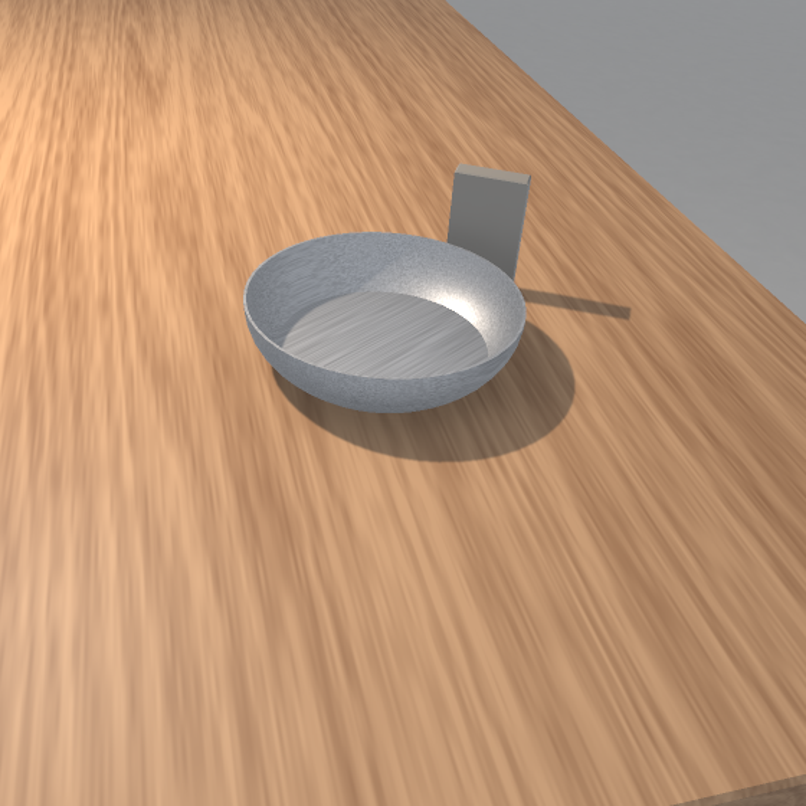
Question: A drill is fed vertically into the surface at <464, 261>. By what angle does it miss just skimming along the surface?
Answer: 8°

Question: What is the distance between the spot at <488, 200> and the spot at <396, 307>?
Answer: 8 cm

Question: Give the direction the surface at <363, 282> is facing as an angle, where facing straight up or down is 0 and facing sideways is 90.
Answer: 48°

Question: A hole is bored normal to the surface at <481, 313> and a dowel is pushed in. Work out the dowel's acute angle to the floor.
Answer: 39°

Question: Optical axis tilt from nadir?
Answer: 53°

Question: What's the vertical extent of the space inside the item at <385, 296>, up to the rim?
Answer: 3 cm

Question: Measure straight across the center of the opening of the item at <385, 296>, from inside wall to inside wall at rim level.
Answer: 14 cm

